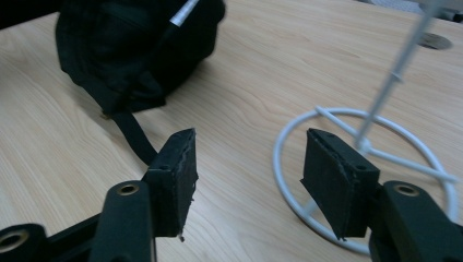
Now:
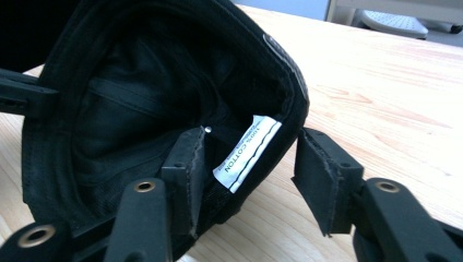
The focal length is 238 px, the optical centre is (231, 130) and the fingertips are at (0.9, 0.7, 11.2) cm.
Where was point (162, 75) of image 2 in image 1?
[152, 4]
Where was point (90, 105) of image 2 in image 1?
[101, 21]
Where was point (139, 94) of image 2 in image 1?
[138, 14]
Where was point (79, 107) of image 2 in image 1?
[93, 21]
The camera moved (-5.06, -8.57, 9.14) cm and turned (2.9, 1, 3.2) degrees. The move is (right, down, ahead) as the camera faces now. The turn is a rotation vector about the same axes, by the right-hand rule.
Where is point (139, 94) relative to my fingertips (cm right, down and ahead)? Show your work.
In image 1: (138, 14)
Lens distortion: small
With the camera's turn undone = (138, 14) rotated by (-2.9, -1, -3.2) degrees = (129, 33)
Parallax in y = 33 - 94 = -61 px
Pixels from centre = 33 - 130 = -97 px
Depth = (focal length · move down - pixels from centre · move ahead) / parallax = (238 · (-8.57) - (-97) · 9.14) / (-61) = (-2039.66 - (-886.58)) / (-61) = -1153.08 / (-61) = 18.9 cm
Right of the camera = (x - centre x) · depth / focal length = (139 - 231) · 18.9 / 238 = -7.3 cm
Down from the camera = (y - centre y) · depth / focal length = (94 - 130) · 18.9 / 238 = -2.9 cm
From the fingertips = (right, down, depth) - fingertips = (-7.3, -2.9, 18.9) - (0.9, 0.7, 11.2) = (-8.2, -3.6, 7.7) cm
Between the fingers? no
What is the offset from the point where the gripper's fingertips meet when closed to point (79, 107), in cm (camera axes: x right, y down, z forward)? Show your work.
In image 1: (93, 21)
Lens distortion: small
With the camera's turn undone = (93, 21) rotated by (-2.9, -1, -3.2) degrees = (85, 42)
Parallax in y = 42 - 107 = -65 px
Pixels from centre = 42 - 130 = -88 px
Depth = (focal length · move down - pixels from centre · move ahead) / parallax = (238 · (-8.57) - (-88) · 9.14) / (-65) = (-2039.66 - (-804.32)) / (-65) = -1235.34 / (-65) = 19.0 cm
Right of the camera = (x - centre x) · depth / focal length = (79 - 231) · 19.0 / 238 = -12.1 cm
Down from the camera = (y - centre y) · depth / focal length = (107 - 130) · 19.0 / 238 = -1.8 cm
From the fingertips = (right, down, depth) - fingertips = (-12.1, -1.8, 19.0) - (0.9, 0.7, 11.2) = (-13.0, -2.5, 7.8) cm
Between the fingers? no
